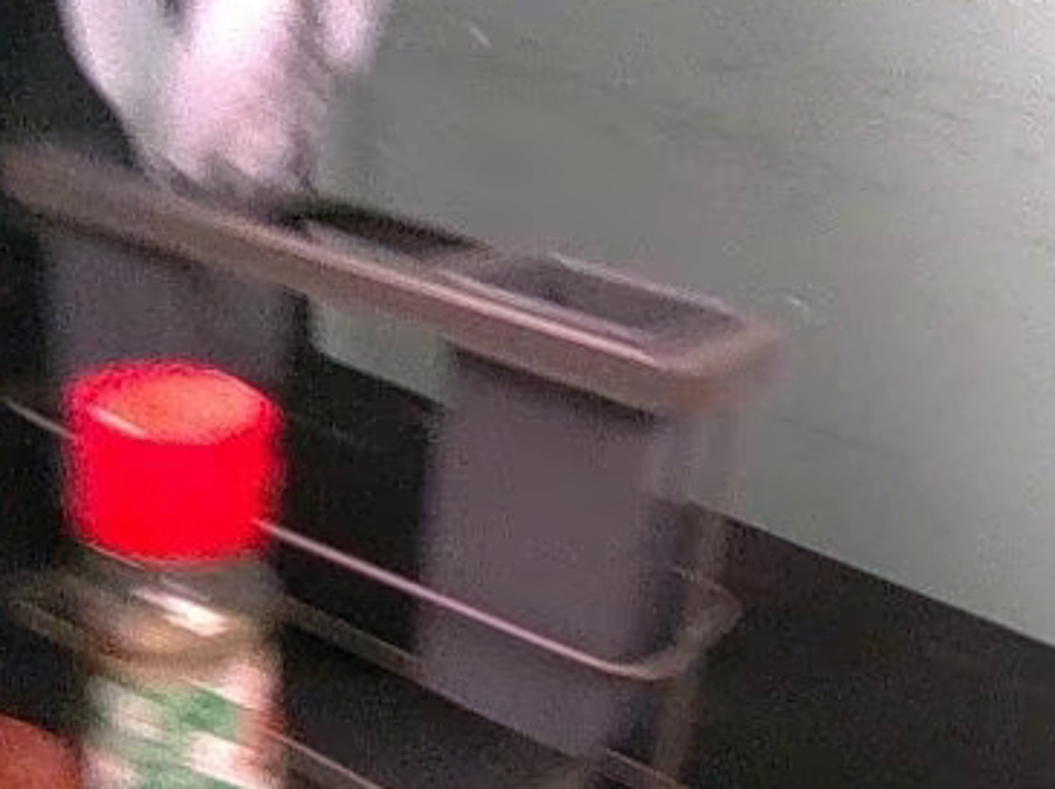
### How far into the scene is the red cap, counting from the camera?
0.182 m.

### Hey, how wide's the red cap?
0.034 m.

